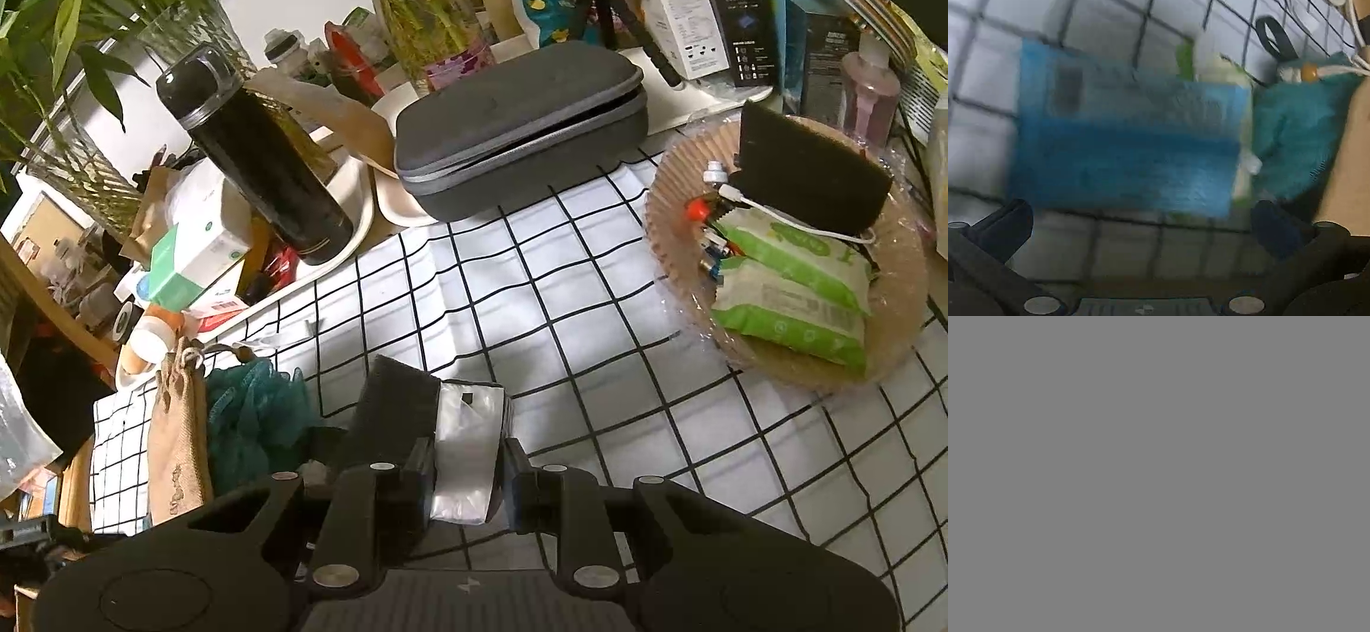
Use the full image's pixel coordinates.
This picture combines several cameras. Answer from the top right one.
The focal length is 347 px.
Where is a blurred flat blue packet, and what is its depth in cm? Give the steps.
Location: (1123, 144)
Endpoints: (1122, 210), (1137, 70)
Span in the image = √((1137 − 1122)² + (210 − 70)²) = 141 px
Real span ≈ 7.2 cm
Distance = focal length × real span / span in the image = 347 × 7.2 / 141 = 17.7 cm
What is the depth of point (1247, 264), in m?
0.261
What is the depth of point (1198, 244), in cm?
22.5
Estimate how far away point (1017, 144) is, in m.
0.152
